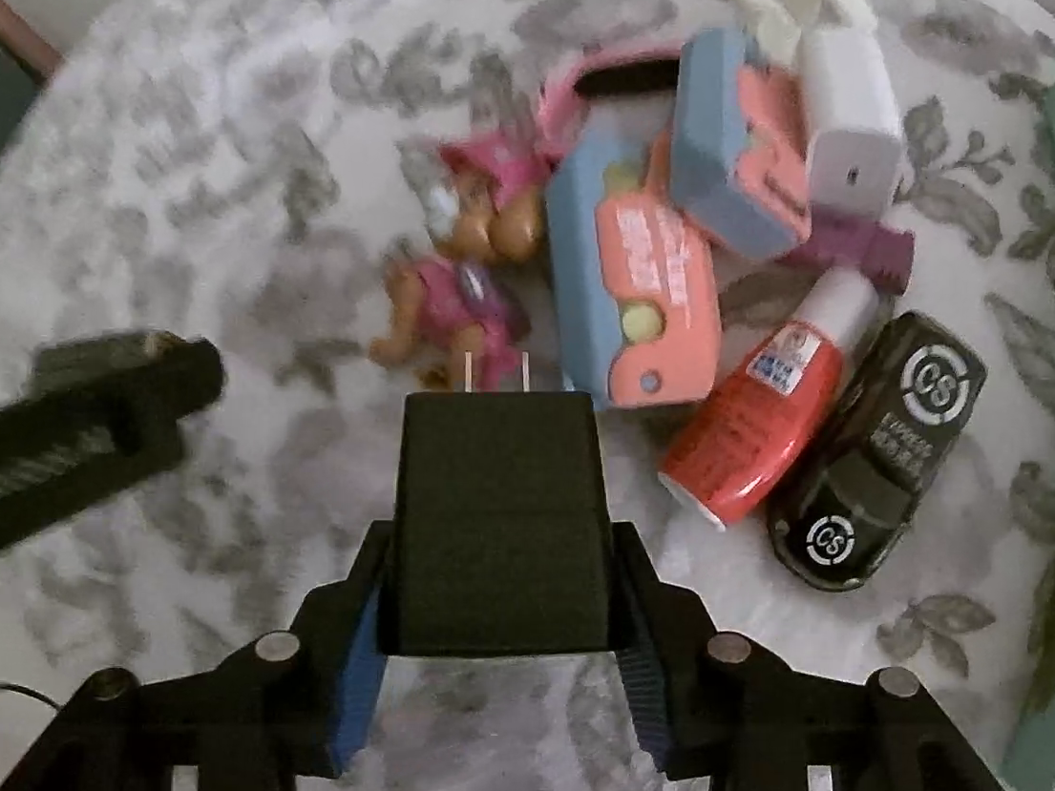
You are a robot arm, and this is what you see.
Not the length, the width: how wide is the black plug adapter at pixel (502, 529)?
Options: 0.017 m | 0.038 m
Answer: 0.038 m
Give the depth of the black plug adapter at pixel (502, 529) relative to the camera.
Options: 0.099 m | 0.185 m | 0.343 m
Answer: 0.099 m
